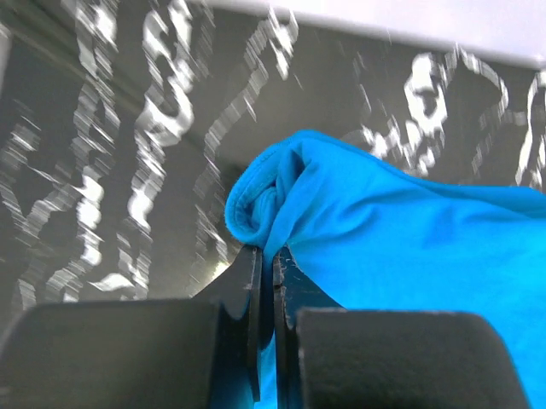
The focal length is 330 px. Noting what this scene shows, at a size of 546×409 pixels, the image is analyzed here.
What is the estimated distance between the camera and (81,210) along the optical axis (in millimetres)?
211

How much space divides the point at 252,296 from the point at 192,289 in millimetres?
128

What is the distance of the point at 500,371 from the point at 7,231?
10.56 inches

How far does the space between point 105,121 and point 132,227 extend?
2.79 inches

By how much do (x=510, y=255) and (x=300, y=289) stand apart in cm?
15.6

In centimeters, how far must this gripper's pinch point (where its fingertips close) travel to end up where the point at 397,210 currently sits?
6.8

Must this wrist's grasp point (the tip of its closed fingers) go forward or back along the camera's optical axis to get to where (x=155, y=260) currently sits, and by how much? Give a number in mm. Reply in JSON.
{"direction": "forward", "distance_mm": 59}

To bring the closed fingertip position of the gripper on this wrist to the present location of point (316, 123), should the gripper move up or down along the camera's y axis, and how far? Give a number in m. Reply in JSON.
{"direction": "up", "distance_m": 0.071}

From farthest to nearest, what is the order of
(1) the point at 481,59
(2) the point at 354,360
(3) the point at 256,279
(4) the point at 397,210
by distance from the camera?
1. (1) the point at 481,59
2. (4) the point at 397,210
3. (3) the point at 256,279
4. (2) the point at 354,360

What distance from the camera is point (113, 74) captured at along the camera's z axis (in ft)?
0.695

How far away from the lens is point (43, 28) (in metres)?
0.216

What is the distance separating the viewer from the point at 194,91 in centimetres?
20.8

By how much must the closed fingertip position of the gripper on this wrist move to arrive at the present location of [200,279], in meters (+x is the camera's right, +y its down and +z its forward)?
(-0.044, 0.025, 0.057)

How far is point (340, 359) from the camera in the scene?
41mm

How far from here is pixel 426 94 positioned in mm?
199

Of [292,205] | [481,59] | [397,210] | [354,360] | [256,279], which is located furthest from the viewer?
[481,59]

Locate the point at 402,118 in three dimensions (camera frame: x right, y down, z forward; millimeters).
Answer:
(77, -54, 200)

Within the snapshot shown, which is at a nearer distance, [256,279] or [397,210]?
[256,279]

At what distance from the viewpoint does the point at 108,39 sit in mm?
213

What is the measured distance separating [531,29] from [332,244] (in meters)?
0.164

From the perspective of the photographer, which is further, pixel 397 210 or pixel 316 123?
pixel 316 123

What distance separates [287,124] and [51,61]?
161mm

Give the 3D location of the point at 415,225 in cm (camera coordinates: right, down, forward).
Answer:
(7.4, 0.9, 17.4)

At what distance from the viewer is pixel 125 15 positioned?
0.212 meters

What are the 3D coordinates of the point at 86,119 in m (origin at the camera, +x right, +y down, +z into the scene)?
(-0.121, -0.057, 0.212)

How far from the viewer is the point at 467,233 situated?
18.1 cm

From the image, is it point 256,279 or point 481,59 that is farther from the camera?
point 481,59
